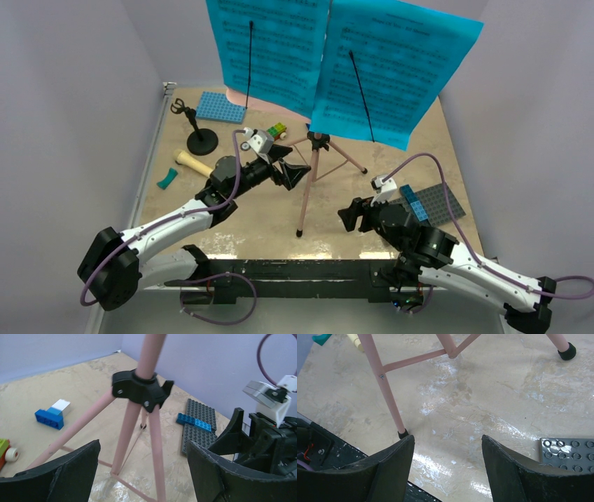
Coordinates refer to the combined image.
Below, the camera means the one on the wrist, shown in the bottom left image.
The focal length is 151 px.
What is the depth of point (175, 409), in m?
0.609
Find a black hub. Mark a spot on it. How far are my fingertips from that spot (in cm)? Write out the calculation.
Where the fingertips would meet: pixel (142, 444), depth ≈ 14.8 cm
Black hub: pixel (141, 391), depth ≈ 16.2 cm
Forward = object depth - fingertip depth = 16.2 - 14.8 = 1.4 cm
Right of the fingertips ≈ -0.1 cm
Down from the fingertips ≈ -5.4 cm
Straight-line distance = √(forward² + right² + down²) = √(1.4² + (-0.1)² + (-5.4)²) = 5.6 cm
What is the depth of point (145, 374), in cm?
15.6
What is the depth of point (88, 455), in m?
0.119
